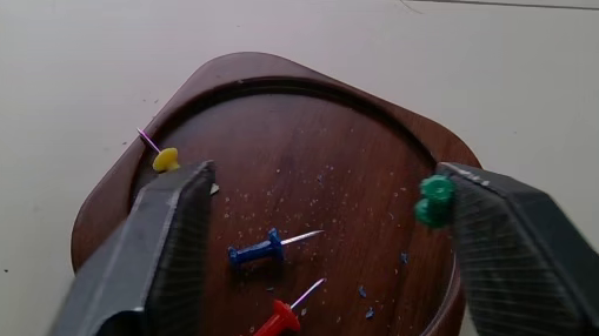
<question>To set a block down between the blue pushpin at <270, 248> and the green pushpin at <437, 189> in the image, which side of the blue pushpin at <270, 248> should it go on, left or right?
1) left 2) right</question>
<answer>2) right</answer>
<question>If I put my fingers on the right side of the blue pushpin at <270, 248>, from the camera's view, are they between the blue pushpin at <270, 248> and the green pushpin at <437, 189>?
1) yes 2) no</question>
<answer>1) yes</answer>
<question>If you spun the picture half a turn, which of the blue pushpin at <270, 248> or the green pushpin at <437, 189> would sit higher in the frame?
1) the blue pushpin 2) the green pushpin</question>
<answer>1) the blue pushpin</answer>
